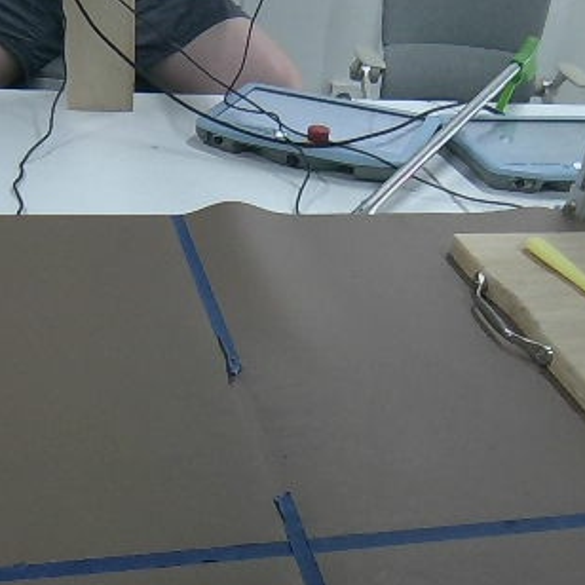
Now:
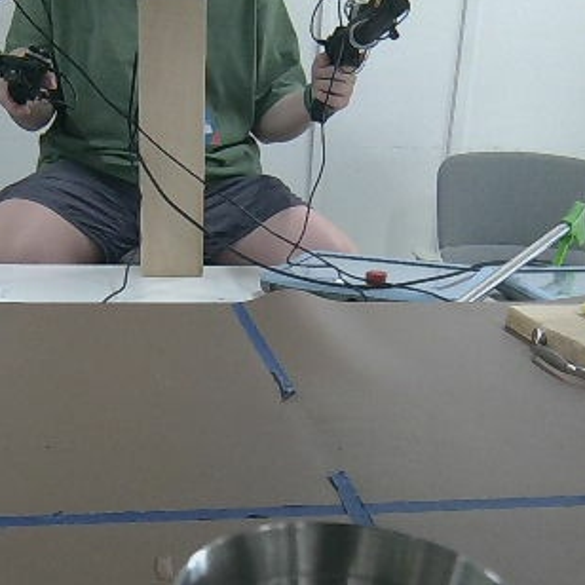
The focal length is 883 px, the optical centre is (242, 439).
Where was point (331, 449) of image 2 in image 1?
[277, 457]
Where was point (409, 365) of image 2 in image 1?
[352, 321]
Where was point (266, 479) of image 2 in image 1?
[217, 505]
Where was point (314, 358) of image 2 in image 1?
[259, 310]
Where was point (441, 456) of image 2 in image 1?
[381, 465]
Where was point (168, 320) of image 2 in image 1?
[107, 245]
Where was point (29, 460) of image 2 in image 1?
out of view
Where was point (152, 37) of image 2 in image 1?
out of view
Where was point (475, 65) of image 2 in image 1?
out of view
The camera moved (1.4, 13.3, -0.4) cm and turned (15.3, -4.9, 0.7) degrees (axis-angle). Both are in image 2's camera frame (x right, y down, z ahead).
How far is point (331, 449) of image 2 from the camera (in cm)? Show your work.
Match in image 1: (277, 457)
Lens distortion: small
With the camera's turn undone = (277, 457) rotated by (-15.3, 4.9, -0.7) degrees = (358, 700)
Parallax in y = 700 − 449 = 251 px
Pixels from centre = 700 − 439 = 261 px
Depth = (focal length × move down − pixels from centre × move ahead) / parallax = (883 × 13.3 − 261 × (-0.4)) / 251 = (11743.9 − (-104.4)) / 251 = 11848.3 / 251 = 47.2 cm
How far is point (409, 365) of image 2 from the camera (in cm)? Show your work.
Match in image 1: (352, 321)
Lens distortion: small
With the camera's turn undone = (352, 321) rotated by (-15.3, 4.9, -0.7) degrees = (430, 557)
Parallax in y = 557 − 365 = 192 px
Pixels from centre = 557 − 439 = 118 px
Depth = (focal length × move down − pixels from centre × move ahead) / parallax = (883 × 13.3 − 118 × (-0.4)) / 192 = (11743.9 − (-47.2)) / 192 = 11791.1 / 192 = 61.4 cm
